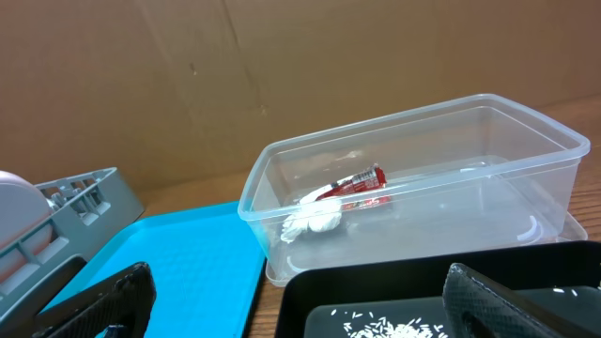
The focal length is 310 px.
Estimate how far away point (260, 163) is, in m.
0.398
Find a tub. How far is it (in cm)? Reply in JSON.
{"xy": [526, 178], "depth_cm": 25.5}
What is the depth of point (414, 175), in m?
0.447
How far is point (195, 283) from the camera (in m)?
0.385
